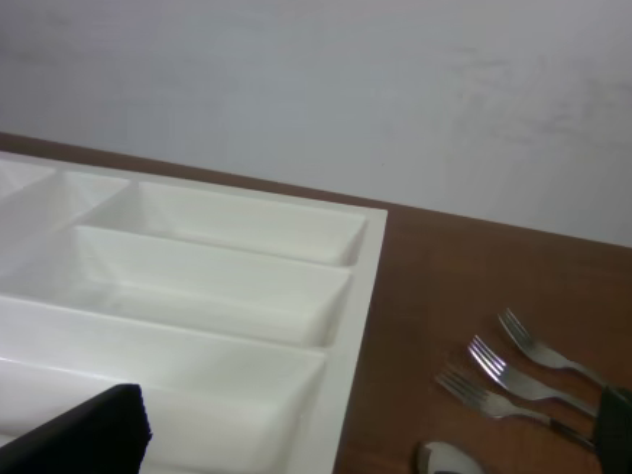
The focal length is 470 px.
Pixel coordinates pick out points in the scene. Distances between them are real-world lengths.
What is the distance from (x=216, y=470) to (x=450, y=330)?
0.22 meters

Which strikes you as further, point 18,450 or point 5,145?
point 5,145

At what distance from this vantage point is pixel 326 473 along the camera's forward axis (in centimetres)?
21.7

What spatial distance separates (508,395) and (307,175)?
0.41 m

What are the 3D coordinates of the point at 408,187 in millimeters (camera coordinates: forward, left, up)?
(618, -125, 67)

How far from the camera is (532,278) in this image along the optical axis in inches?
19.00

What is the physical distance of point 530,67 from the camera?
512 millimetres

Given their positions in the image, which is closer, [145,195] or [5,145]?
[145,195]

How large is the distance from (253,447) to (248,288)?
14.5cm

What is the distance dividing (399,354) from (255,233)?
0.21m

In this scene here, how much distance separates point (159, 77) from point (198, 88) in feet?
0.19

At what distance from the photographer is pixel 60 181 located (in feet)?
1.68

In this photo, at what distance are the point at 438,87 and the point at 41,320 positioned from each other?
0.46m

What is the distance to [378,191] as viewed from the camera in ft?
2.07

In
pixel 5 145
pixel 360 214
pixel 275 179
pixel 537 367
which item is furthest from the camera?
pixel 5 145

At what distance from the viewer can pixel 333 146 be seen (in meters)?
0.62

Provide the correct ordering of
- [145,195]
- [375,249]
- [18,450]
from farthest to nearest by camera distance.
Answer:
[145,195]
[375,249]
[18,450]

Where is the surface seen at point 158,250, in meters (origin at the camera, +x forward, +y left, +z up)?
(0.410, 0.131, -0.012)

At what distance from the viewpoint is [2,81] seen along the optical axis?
0.72 metres

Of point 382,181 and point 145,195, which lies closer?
point 145,195

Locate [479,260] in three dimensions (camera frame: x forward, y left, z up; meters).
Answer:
(0.507, -0.183, -0.027)

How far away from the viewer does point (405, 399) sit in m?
0.33

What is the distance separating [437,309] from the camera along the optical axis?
1.386ft
